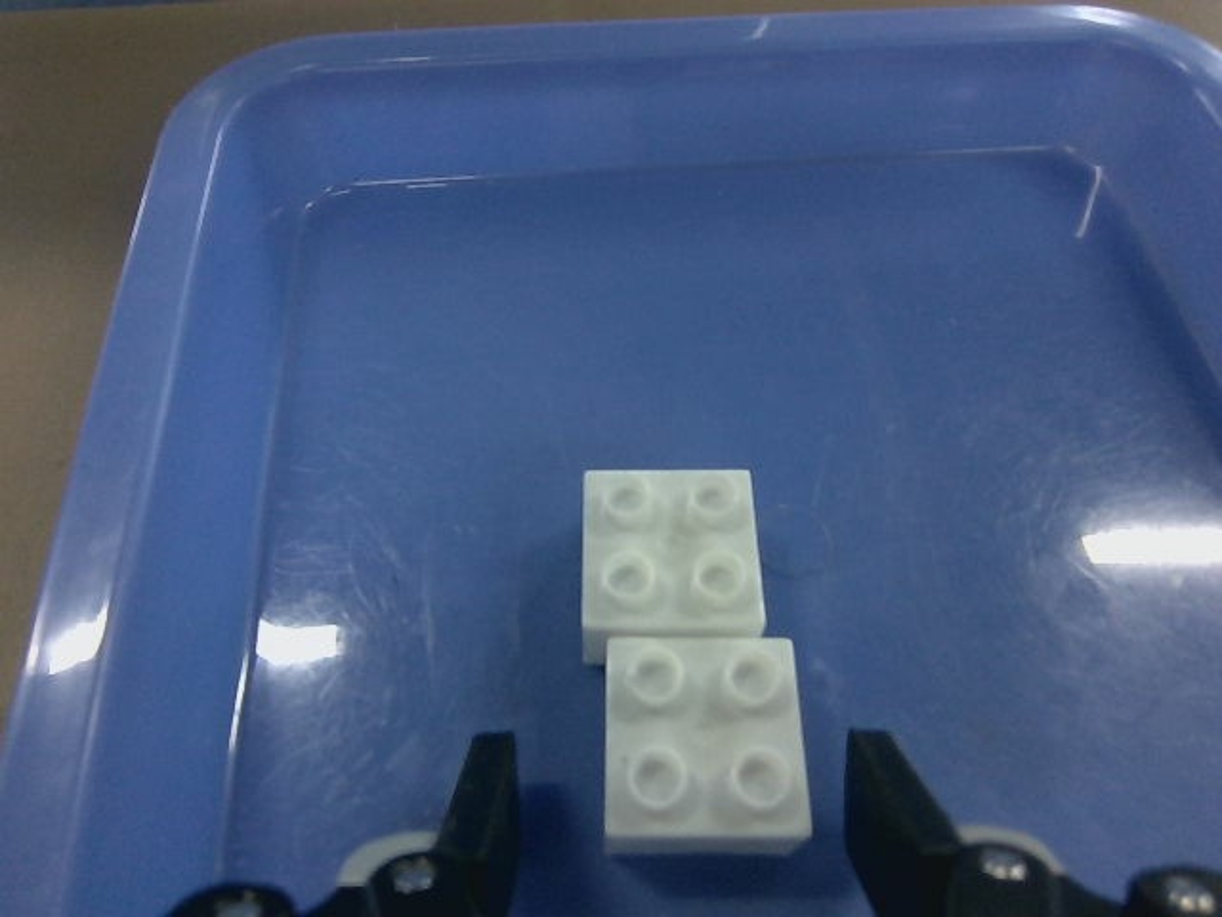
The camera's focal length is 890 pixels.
Drag the tray at 884,262 horizontally toward the nearest side edge of the frame. Which of its sides is at the back, left or right? left
To move the tray at 884,262 farther from the middle of the picture, which way would it have to go, left or right? right
